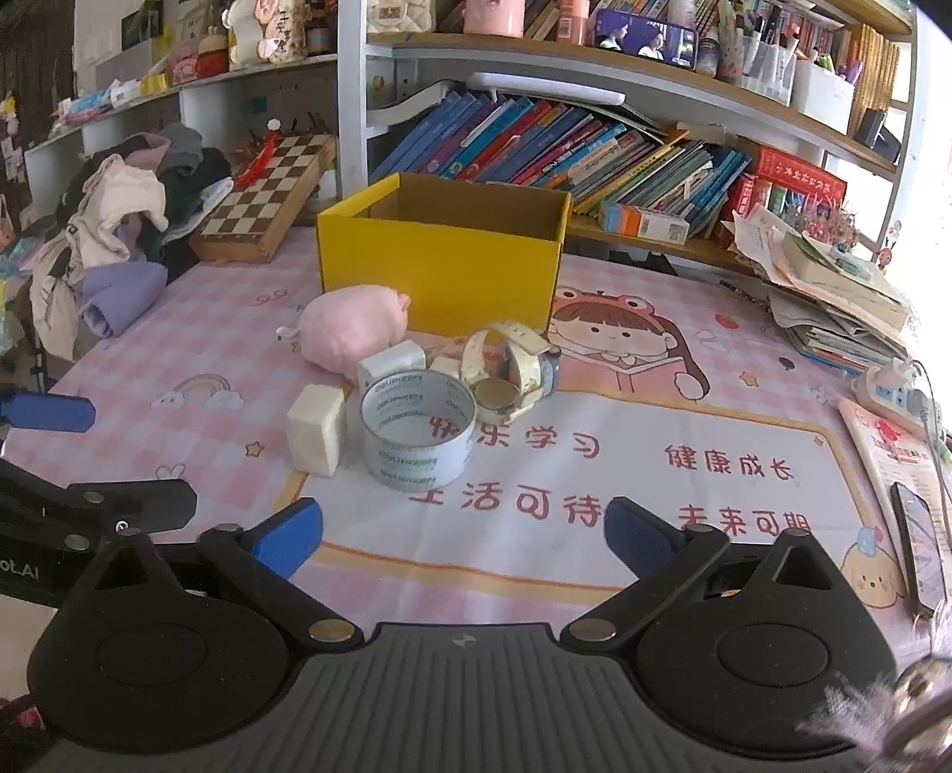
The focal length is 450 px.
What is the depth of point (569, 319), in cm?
49.8
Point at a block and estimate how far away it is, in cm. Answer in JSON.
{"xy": [315, 417], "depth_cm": 28.1}
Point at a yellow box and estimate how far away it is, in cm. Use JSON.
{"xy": [474, 253], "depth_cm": 38.7}
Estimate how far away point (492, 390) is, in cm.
36.7
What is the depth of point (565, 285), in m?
0.566
